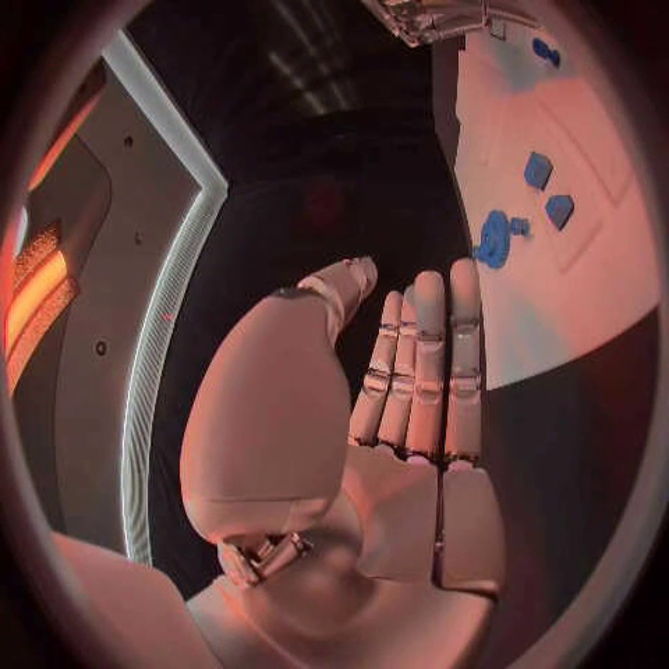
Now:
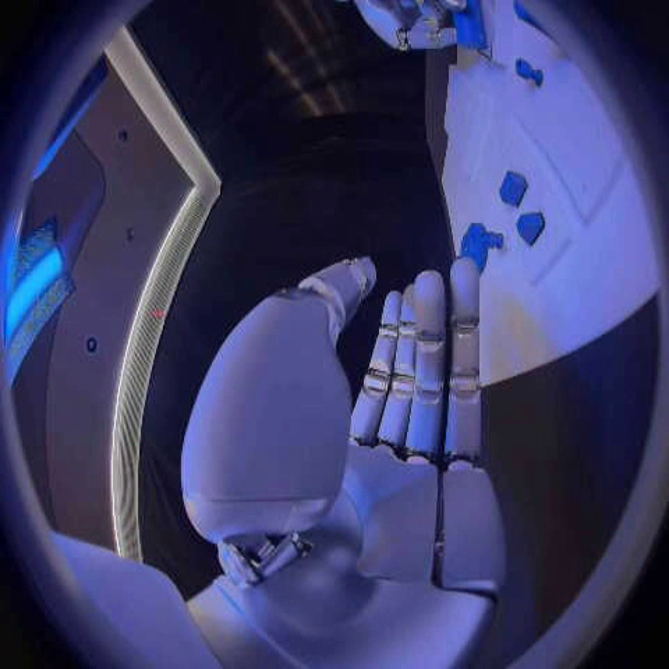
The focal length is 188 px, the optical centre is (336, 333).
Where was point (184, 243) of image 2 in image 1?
[193, 246]
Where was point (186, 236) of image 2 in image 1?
[194, 239]
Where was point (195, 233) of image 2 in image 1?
[204, 236]
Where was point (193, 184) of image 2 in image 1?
[200, 187]
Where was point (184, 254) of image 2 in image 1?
[193, 257]
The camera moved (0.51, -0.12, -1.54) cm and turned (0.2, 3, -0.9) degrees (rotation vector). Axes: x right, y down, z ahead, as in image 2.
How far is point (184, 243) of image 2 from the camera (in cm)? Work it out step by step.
Match in image 1: (193, 246)
Lens distortion: too large to triangulate
Estimated depth ≈ 137.3 cm
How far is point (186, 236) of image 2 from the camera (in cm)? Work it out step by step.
Match in image 1: (194, 239)
Lens distortion: too large to triangulate
Estimated depth ≈ 137.6 cm
